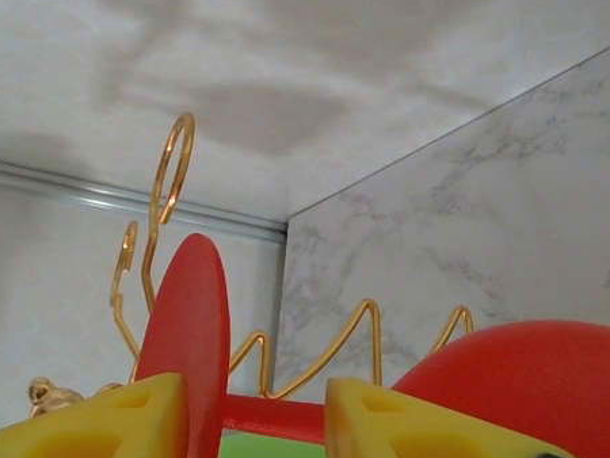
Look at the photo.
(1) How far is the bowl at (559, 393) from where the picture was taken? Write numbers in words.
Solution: Fourteen centimetres
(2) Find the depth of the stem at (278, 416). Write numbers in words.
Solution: Twelve centimetres
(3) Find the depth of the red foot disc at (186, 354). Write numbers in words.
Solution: Eleven centimetres
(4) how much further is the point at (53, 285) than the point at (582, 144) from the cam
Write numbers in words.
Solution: Thirty-seven centimetres
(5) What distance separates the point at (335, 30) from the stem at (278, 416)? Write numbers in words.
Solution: Thirty-three centimetres
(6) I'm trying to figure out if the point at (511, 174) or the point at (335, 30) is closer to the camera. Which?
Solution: The point at (335, 30)
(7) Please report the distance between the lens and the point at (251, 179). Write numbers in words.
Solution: Seventy-three centimetres
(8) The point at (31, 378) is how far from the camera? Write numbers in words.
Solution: Seventy-four centimetres
